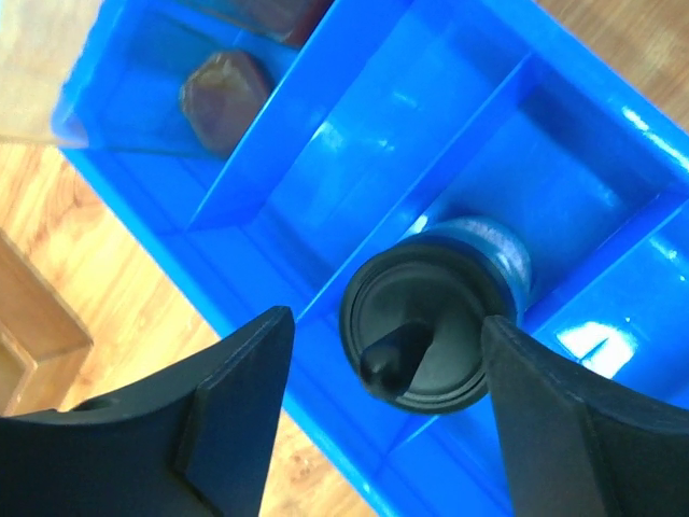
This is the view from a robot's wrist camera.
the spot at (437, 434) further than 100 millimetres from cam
yes
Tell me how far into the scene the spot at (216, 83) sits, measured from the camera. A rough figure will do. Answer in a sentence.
I'd estimate 276 millimetres.
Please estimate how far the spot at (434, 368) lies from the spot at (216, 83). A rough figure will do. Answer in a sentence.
I'd say 212 millimetres.
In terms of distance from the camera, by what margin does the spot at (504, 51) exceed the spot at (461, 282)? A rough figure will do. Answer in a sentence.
The spot at (504, 51) is 79 millimetres farther back.
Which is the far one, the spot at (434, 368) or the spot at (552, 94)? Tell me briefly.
Looks like the spot at (552, 94).
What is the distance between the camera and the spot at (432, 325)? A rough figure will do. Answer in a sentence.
It's 152 millimetres away.
